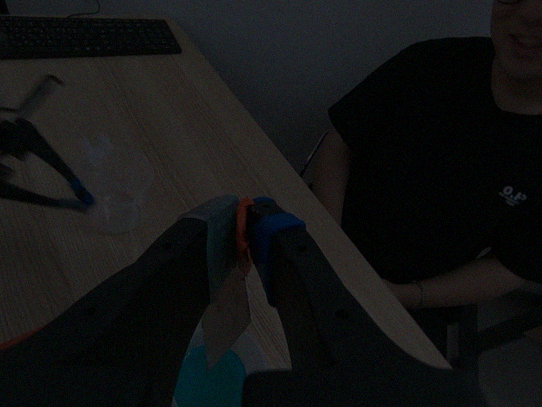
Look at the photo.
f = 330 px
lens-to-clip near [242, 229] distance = 12.2 centimetres
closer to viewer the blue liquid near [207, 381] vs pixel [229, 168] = The blue liquid near [207, 381]
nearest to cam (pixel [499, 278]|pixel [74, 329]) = Pixel [74, 329]
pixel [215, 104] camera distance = 67.7 centimetres
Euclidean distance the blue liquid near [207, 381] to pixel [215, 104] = 50.8 centimetres
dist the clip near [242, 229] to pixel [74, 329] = 6.9 centimetres
